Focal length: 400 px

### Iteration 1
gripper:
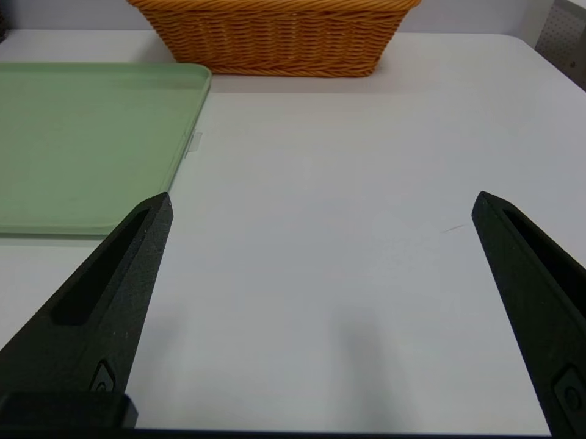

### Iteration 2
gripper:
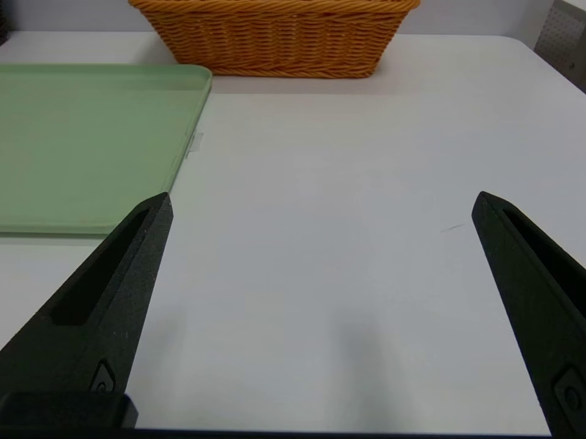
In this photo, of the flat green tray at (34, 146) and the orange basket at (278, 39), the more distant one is the orange basket.
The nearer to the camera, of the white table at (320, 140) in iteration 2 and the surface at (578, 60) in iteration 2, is the white table at (320, 140) in iteration 2.
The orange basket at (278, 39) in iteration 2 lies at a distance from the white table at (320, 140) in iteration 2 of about 0.136 m.
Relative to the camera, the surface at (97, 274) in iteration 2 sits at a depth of 0.082 m.
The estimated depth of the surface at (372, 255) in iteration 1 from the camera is 0.254 m.
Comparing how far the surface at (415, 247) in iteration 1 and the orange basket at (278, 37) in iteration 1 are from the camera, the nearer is the surface at (415, 247) in iteration 1.
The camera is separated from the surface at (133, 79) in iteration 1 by 0.440 m.
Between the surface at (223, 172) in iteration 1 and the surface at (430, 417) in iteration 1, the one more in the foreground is the surface at (430, 417) in iteration 1.
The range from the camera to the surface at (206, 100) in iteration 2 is 0.416 m.
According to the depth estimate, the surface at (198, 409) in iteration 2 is 0.181 m from the camera.
